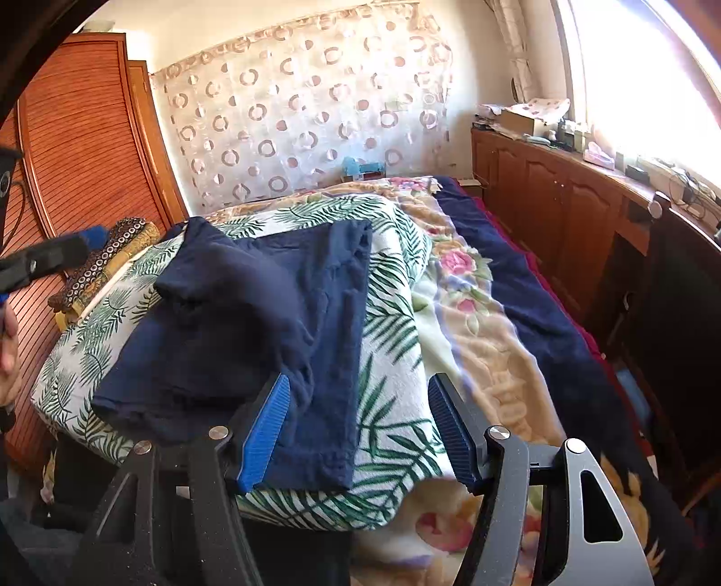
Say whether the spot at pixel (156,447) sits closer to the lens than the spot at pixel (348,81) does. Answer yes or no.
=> Yes.
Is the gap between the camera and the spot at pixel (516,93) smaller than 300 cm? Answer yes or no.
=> Yes.
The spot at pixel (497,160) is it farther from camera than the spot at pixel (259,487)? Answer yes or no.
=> Yes.
